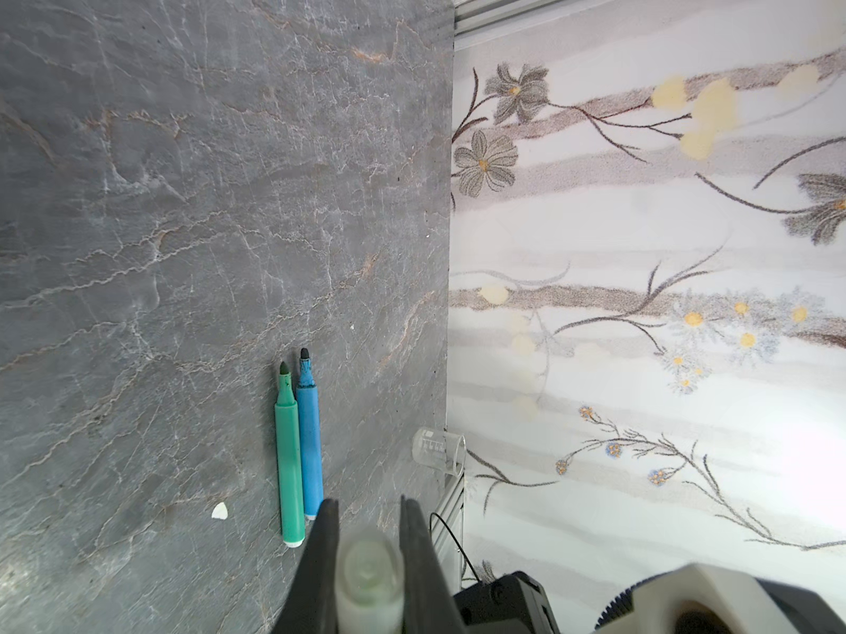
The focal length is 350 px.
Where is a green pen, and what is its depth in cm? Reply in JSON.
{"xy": [287, 415], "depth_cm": 23.1}
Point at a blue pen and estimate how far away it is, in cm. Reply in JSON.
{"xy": [304, 388], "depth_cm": 24.7}
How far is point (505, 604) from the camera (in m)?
0.149
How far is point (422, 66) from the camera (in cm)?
42.1
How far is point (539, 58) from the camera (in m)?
0.539
